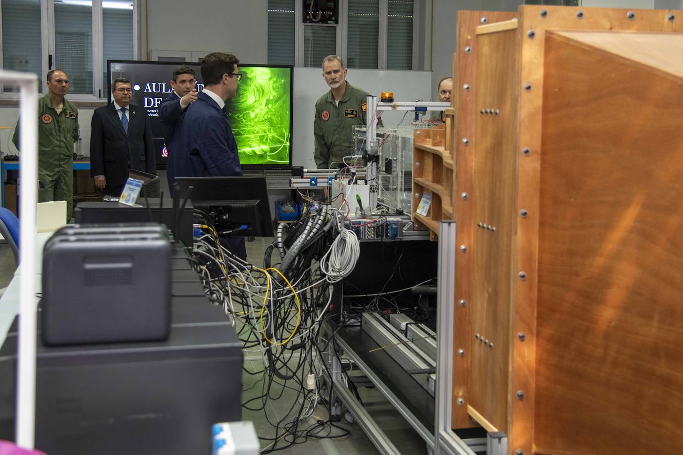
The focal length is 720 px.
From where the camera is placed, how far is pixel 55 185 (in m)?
6.56

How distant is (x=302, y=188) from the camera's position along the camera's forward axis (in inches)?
161

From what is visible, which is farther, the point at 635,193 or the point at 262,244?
the point at 262,244

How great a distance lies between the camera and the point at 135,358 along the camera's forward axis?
1203 millimetres

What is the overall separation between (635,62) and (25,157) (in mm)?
1274

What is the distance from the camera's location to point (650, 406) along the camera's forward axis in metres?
1.62

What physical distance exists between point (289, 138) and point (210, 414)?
6776mm

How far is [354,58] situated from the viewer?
8812mm

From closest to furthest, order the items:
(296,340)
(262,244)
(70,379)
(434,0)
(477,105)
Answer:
(70,379) < (477,105) < (296,340) < (262,244) < (434,0)

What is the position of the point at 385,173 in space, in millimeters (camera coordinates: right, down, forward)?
(204, -252, 3344)

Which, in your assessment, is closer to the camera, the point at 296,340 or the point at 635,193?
the point at 635,193

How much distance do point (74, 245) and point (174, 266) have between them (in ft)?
1.98

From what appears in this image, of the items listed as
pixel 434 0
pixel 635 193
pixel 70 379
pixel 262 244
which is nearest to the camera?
pixel 70 379

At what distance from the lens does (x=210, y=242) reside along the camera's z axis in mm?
2809

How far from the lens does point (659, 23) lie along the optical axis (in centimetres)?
173

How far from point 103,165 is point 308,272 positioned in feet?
13.5

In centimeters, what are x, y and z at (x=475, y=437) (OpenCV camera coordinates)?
(38, 59, 202)

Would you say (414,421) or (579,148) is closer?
(579,148)

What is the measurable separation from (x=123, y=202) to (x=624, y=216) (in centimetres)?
158

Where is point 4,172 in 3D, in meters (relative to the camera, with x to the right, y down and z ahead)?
(-3.14, -0.52, 6.73)

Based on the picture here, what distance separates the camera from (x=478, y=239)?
197cm

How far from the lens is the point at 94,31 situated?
7.85 metres

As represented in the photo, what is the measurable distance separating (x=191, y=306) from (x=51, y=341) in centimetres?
31
